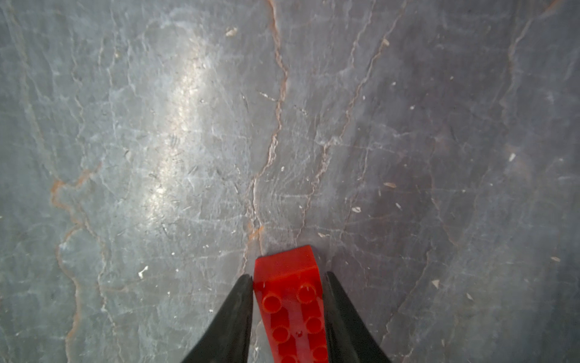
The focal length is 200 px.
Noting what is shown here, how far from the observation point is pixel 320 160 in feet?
0.339

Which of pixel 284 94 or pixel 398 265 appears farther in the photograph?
pixel 398 265

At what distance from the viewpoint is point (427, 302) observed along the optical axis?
123 mm

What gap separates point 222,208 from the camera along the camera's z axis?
0.350 ft

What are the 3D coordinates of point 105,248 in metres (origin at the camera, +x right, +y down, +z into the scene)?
(-0.097, 0.036, 0.109)

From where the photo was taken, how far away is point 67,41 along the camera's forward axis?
8.9 cm

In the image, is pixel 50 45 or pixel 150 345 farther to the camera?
pixel 150 345

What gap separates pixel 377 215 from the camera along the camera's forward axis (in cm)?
11.0

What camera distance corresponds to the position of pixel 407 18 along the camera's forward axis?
3.63 inches

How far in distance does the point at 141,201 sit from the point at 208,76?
68 mm

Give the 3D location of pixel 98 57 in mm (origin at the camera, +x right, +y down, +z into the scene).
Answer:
(-84, -49, 91)

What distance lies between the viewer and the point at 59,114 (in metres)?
0.095

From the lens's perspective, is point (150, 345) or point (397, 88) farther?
point (150, 345)

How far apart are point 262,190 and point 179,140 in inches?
1.82

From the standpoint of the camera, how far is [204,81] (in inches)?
3.72

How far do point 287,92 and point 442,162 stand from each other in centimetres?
8.7

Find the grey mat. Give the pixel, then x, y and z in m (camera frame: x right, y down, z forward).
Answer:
(157, 125), at (-0.062, -0.023, 0.097)

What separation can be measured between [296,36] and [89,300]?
0.172 m
